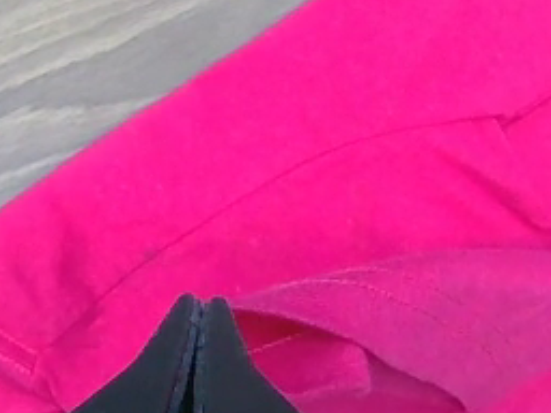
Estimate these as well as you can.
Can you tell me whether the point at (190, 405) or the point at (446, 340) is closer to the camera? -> Looks like the point at (190, 405).
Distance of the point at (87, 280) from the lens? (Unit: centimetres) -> Somewhere near 32.8 cm.
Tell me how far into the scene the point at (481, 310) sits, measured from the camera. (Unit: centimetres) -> Approximately 31.1 cm.
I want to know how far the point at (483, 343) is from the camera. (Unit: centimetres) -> It's about 31.5 cm away.
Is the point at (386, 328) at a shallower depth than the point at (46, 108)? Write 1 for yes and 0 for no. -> 1
